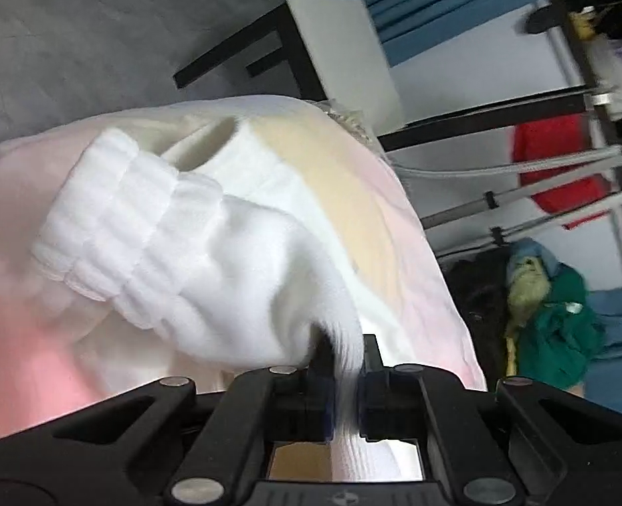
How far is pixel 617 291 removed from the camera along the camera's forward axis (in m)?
1.596

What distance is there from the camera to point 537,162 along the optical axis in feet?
3.733

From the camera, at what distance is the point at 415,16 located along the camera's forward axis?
5.449 feet

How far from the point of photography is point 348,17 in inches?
49.75

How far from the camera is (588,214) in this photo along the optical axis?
108.6cm

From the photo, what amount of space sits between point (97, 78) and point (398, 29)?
1115 mm

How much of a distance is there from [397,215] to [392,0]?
1.403m

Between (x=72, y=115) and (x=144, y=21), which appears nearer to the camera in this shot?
(x=72, y=115)

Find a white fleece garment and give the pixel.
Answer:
[181, 249]

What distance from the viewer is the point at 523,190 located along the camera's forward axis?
4.401 ft

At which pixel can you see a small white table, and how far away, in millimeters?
(342, 55), 1183 millimeters

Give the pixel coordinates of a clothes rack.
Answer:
(576, 162)

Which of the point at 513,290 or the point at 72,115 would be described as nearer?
the point at 72,115

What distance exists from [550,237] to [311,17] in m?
1.180

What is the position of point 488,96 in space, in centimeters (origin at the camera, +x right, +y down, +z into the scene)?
(65.0, -57.4, 169.4)

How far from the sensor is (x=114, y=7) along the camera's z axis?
1215 mm

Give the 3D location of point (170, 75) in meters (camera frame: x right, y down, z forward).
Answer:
(-0.409, -0.501, 1.336)

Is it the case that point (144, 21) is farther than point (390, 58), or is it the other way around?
point (390, 58)

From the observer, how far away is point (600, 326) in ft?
4.830

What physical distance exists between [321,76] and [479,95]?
88.4 centimetres
